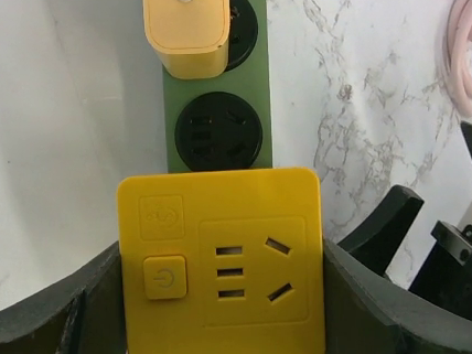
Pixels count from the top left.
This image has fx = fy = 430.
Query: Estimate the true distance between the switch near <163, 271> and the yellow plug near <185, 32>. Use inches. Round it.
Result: 3 inches.
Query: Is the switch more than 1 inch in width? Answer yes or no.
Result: No.
